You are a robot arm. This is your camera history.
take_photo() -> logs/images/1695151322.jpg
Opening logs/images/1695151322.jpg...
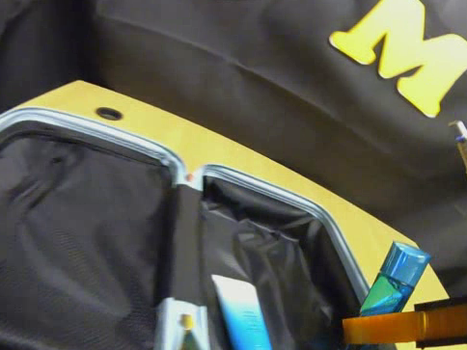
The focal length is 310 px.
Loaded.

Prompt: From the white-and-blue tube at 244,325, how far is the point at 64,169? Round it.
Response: 9 inches

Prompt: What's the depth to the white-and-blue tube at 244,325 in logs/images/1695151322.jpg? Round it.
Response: 10 inches

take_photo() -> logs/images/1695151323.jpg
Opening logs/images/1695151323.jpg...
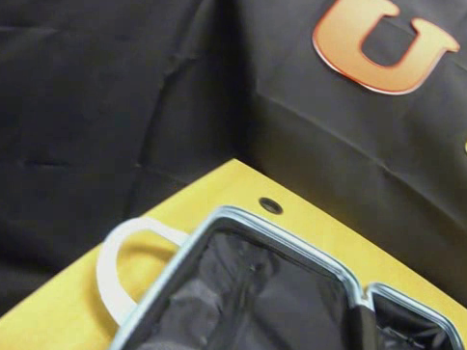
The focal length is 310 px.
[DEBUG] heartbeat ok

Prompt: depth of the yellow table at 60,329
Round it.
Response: 7 inches

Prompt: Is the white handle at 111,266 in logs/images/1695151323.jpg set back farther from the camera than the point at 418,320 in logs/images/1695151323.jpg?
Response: no

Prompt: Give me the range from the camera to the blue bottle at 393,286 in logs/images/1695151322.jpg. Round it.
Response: 9 inches

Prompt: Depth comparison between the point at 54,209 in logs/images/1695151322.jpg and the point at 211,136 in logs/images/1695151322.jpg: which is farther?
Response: the point at 211,136 in logs/images/1695151322.jpg

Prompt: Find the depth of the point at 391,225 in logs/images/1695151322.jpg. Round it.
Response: 34 inches

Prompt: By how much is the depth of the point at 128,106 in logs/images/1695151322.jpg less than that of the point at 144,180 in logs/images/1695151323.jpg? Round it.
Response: 6 inches

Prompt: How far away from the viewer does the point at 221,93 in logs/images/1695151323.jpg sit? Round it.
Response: 27 inches

